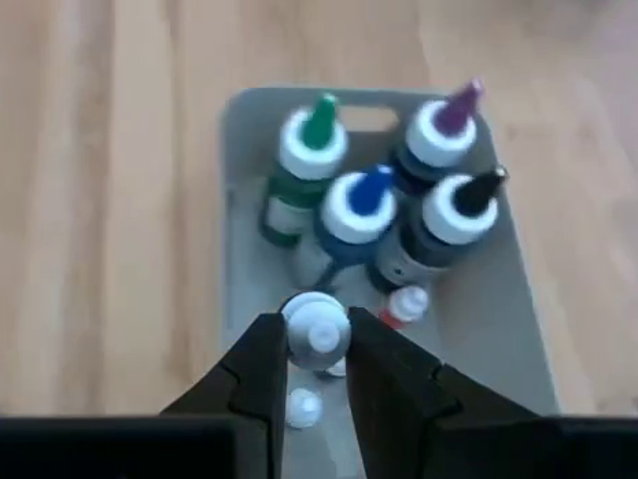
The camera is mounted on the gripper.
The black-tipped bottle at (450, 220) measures 30 mm across.
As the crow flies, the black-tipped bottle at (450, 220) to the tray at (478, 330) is 85 mm.
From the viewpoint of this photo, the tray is 237 mm away.
